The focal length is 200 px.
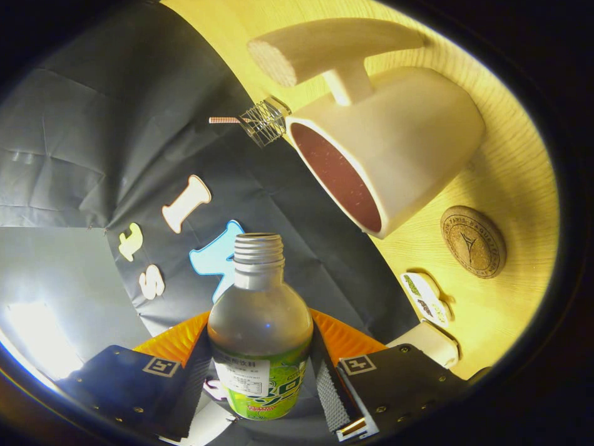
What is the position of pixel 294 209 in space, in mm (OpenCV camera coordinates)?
(-7, -49, 646)

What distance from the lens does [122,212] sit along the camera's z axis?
900 millimetres

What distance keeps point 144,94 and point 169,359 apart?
875 millimetres

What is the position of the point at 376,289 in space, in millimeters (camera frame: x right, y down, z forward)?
(248, 222, 560)

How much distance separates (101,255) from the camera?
3.015ft

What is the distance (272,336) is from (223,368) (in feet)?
0.162

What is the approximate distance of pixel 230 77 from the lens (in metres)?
0.558

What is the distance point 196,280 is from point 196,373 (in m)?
0.761

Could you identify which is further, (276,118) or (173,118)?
(173,118)

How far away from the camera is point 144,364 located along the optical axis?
46 millimetres

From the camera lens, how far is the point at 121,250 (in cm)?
89.7

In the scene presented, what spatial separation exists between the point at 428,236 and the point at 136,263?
122.6 centimetres

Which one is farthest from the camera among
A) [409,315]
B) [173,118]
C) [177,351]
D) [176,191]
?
[176,191]

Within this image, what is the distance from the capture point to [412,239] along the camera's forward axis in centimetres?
25.6

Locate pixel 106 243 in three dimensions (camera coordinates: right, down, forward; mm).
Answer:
(-1314, 159, 970)

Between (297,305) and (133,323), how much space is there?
1394 millimetres

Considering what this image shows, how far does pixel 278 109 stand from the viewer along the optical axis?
0.347 m

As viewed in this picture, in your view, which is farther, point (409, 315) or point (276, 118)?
point (409, 315)

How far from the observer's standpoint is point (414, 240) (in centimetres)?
25.3

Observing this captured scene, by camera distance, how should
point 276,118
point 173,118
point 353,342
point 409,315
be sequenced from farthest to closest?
point 173,118 > point 409,315 > point 276,118 > point 353,342

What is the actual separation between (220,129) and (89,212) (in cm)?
99.9

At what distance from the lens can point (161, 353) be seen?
0.063 metres
